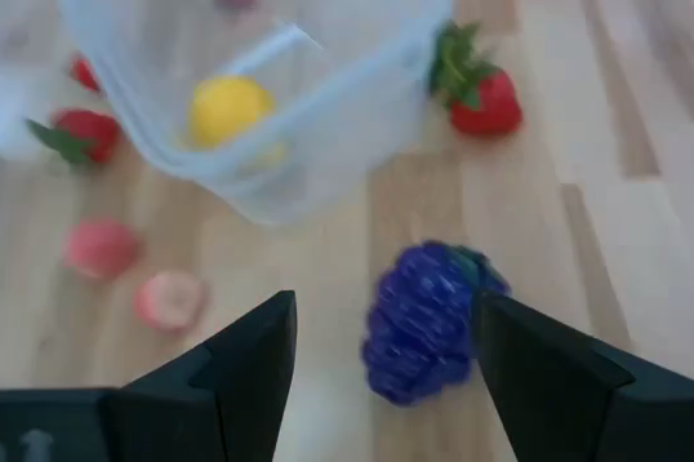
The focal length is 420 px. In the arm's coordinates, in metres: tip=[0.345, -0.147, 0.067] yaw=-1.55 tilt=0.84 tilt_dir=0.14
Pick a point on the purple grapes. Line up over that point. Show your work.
Purple grapes: at (422, 320)
Where the gripper would land: (387, 342)
Offset right in the picture ≈ 0.012 m
Offset up in the picture ≈ 0.006 m
Picture right, in the arm's axes = (cos(yaw), sin(yaw)) = (cos(-1.55), sin(-1.55)) = (0.021, -1.000)
Picture up, in the arm's axes = (-sin(yaw), cos(yaw)) = (1.000, 0.021)
Move = offset right * picture right + offset up * picture up = 0.012 * (0.021, -1.000) + 0.006 * (1.000, 0.021) = (0.006, -0.012) m
New position = tip + move = (0.345, -0.147) + (0.006, -0.012) = (0.351, -0.159) m
Length of the move = sqrt(0.006^2 + (-0.012)^2) = 0.013 m
Lined up to begin with (within 0.02 m)? 0.013 < 0.02, so yes
